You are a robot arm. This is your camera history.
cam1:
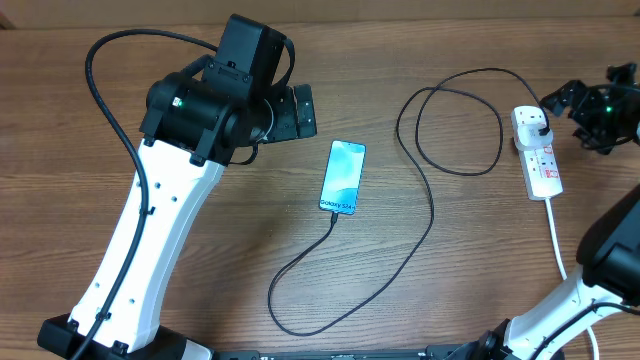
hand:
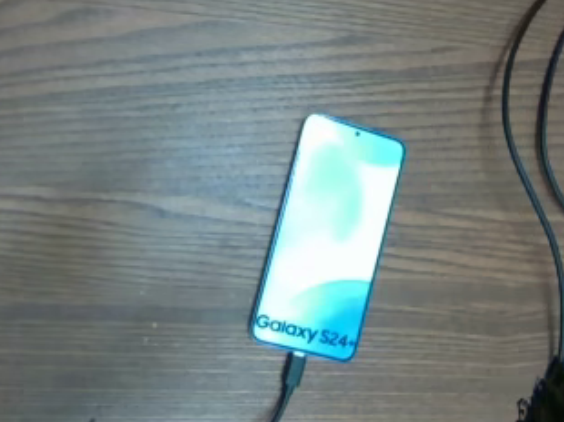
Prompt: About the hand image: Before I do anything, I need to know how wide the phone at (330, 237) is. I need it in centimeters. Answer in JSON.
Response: {"estimate_cm": 8}

